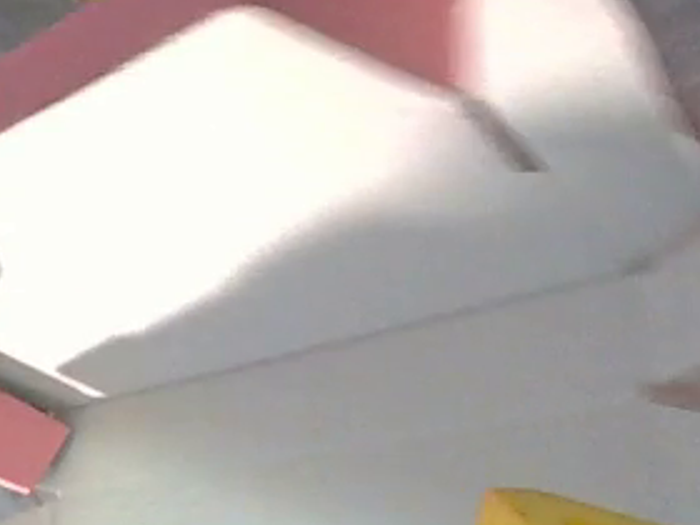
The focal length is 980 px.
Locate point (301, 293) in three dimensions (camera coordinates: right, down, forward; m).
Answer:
(-0.012, 0.007, 0.238)

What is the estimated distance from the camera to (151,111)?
17.0 centimetres

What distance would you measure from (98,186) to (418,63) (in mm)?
71

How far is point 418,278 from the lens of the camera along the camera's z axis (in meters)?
0.230

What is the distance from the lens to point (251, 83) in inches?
6.45

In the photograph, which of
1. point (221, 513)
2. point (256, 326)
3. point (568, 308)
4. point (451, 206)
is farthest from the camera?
point (221, 513)

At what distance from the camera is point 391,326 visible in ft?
0.828

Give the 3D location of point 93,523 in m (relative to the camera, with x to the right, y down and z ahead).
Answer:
(-0.079, 0.080, 0.298)

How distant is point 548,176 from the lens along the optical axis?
0.196 meters

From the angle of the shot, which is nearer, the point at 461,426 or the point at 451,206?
the point at 451,206

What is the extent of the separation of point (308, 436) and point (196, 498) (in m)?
0.042

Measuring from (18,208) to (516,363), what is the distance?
119 millimetres

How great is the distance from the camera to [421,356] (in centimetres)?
25.1

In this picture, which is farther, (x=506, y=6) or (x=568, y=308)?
(x=568, y=308)

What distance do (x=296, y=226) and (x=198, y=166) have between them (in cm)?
3.0

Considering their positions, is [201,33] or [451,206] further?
[451,206]

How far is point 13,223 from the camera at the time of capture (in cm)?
20.7

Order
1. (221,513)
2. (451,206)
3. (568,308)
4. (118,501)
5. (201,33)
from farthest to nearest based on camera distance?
(118,501), (221,513), (568,308), (451,206), (201,33)

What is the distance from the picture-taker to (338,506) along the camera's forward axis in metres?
0.256

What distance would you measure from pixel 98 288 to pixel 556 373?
0.108m

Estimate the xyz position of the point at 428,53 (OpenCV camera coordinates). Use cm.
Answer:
(1.3, -3.5, 16.4)

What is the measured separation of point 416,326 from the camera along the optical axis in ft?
0.826

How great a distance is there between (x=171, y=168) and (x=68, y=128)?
2.3cm
